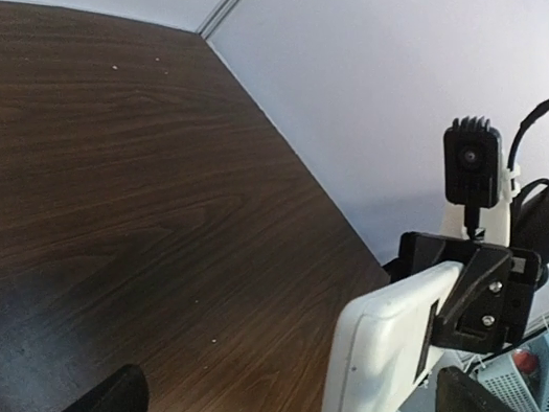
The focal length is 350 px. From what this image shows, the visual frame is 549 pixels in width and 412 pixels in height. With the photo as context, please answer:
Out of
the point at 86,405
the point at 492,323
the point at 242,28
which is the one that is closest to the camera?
the point at 86,405

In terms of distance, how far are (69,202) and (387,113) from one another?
23.00 inches

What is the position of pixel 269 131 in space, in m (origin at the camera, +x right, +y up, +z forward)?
(-0.011, 0.147, 0.683)

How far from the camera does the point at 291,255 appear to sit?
1.594ft

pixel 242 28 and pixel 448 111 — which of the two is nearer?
pixel 448 111

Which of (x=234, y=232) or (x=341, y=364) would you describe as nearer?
(x=341, y=364)

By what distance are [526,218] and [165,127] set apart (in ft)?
1.44

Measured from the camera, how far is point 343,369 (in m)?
0.09

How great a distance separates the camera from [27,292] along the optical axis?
0.715 feet

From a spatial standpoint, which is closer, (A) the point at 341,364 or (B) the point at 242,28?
(A) the point at 341,364

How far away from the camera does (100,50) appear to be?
457mm

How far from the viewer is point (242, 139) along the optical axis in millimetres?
592

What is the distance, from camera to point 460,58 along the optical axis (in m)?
0.57

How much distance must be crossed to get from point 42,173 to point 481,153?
357 millimetres

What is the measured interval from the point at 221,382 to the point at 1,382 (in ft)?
0.62

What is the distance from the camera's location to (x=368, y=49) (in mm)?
648

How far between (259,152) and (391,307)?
528 mm

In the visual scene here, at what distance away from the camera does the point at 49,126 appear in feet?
1.05

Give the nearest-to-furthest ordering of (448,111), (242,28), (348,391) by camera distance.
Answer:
(348,391), (448,111), (242,28)

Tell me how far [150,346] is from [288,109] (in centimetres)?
60.7

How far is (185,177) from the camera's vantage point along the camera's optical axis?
16.98 inches

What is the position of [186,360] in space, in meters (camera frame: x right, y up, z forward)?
(-0.078, -0.135, 0.283)

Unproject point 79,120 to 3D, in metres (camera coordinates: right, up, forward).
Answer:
(-0.224, 0.098, 0.355)
